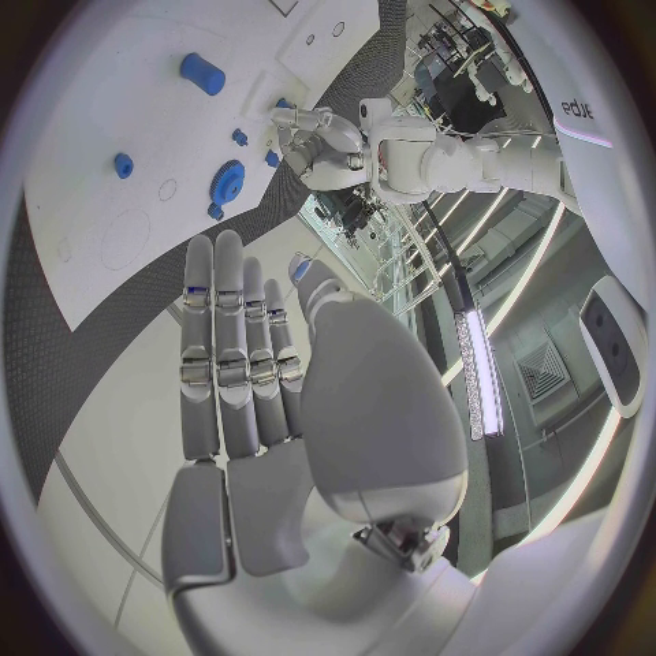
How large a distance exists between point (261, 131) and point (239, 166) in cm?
5.4

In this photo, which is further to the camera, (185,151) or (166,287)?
(166,287)

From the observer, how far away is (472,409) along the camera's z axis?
45.9cm

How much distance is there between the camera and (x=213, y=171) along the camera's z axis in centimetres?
19.0

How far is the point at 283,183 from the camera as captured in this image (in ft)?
1.396

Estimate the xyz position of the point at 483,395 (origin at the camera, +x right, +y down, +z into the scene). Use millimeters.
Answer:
(520, 174, 447)

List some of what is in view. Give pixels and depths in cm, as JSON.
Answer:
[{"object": "blue gear", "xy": [228, 185], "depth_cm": 21.6}]

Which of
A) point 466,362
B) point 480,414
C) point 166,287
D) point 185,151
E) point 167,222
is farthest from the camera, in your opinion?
point 466,362

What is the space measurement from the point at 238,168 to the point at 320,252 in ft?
4.177

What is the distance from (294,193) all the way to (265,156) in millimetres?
313

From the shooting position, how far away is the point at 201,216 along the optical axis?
235 mm

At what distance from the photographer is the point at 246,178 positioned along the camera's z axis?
0.271 meters

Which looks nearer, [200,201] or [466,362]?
[200,201]

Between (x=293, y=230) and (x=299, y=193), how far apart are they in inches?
27.97

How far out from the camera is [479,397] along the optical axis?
0.457 m

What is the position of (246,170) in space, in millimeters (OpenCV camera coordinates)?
(-127, -214, 253)

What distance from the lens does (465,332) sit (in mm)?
556

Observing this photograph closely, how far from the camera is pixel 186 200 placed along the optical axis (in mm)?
181
